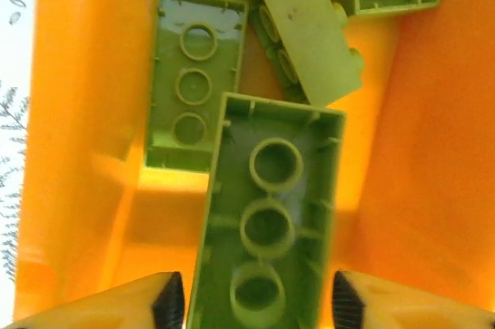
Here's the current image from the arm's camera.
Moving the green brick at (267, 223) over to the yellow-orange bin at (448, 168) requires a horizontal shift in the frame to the right.
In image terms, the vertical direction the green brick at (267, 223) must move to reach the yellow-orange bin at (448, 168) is up.
